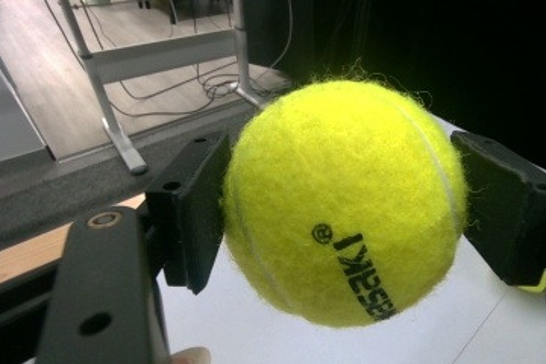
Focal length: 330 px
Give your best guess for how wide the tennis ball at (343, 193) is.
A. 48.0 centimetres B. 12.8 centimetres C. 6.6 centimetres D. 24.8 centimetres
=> C
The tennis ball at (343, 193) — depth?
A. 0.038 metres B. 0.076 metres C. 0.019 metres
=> B
